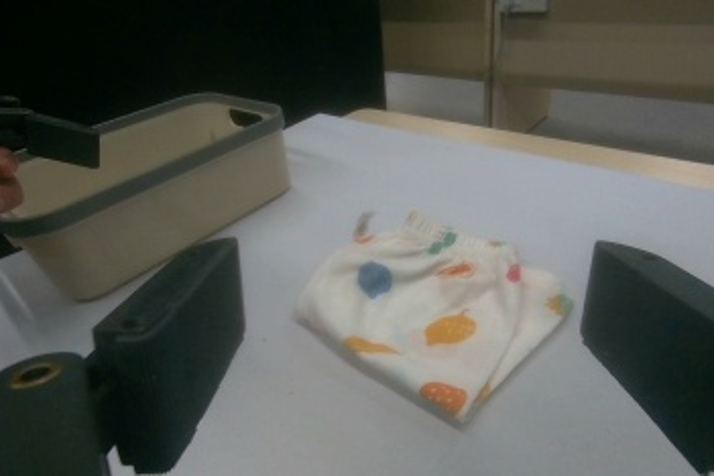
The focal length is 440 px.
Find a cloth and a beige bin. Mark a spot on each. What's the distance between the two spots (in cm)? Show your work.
Cloth: pixel (424, 298), depth ≈ 31.8 cm
Beige bin: pixel (194, 165), depth ≈ 39.6 cm
Gap in the image plane ≈ 22.4 cm
Depth gap = 39.6 - 31.8 = 7.8 cm
Total distance = √(gap in the image plane² + depth gap²) = √(22.4² + 7.8²) = 23.7 cm
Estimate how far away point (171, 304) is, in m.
0.070
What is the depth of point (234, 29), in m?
1.124
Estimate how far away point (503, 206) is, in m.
0.422
